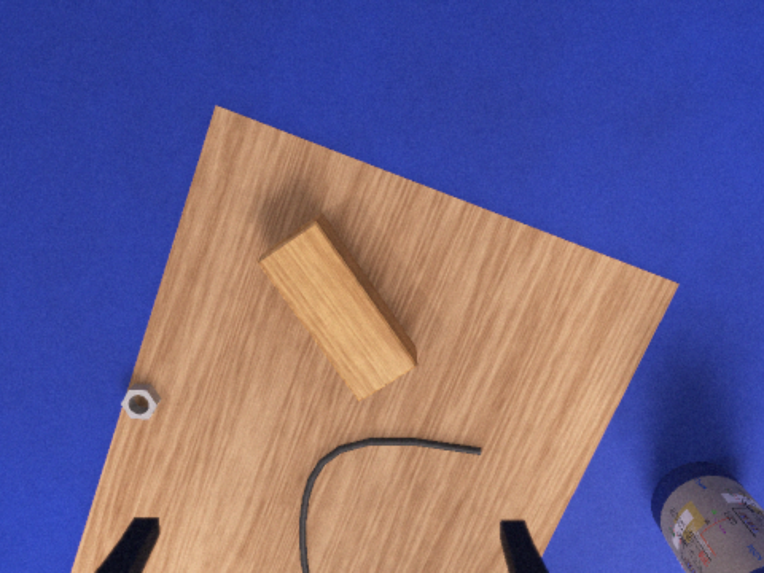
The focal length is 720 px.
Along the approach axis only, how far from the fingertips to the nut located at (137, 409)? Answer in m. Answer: 0.210m
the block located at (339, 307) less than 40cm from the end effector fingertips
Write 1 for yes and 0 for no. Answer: 1
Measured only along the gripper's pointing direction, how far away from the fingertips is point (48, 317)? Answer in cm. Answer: 21.8cm
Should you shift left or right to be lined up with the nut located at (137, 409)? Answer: Left
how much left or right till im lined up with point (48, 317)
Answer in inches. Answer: Left 6.3in
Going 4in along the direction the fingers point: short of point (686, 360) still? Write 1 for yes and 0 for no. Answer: 1
